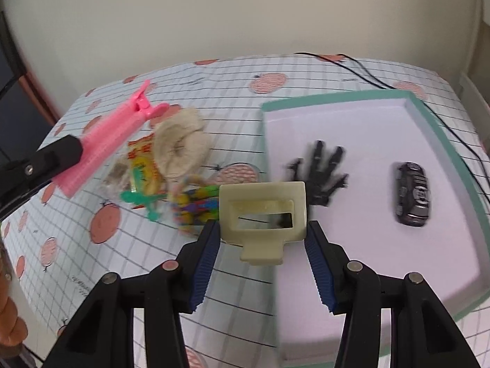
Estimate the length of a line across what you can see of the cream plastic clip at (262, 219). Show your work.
Real size ≈ 4.8 cm
Endpoints: (261, 182), (264, 264)
Size in the image = √((264 − 261)² + (264 − 182)²) = 82 px
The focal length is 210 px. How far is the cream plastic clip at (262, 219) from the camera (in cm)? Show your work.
Distance from the camera = focal length × real size / size in the image = 210 × 4.8 / 82 = 12.3 cm
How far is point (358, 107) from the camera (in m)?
0.274
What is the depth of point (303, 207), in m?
0.119
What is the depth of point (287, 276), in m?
0.171
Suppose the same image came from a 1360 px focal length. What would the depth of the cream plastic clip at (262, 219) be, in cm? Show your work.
Distance from the camera = focal length × real size / size in the image = 1360 × 4.8 / 82 = 79.6 cm
